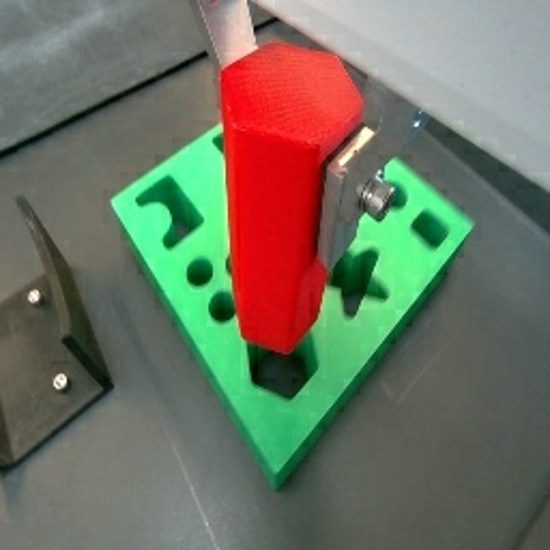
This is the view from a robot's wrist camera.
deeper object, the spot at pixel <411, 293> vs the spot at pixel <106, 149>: the spot at pixel <106, 149>
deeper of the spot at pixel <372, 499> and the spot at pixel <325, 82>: the spot at pixel <372, 499>
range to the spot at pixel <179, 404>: 26.9 centimeters
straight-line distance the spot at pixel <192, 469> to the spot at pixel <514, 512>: 23.1 centimeters
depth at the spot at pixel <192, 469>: 24.8 centimeters
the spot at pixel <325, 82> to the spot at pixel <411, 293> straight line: 17.1 centimeters
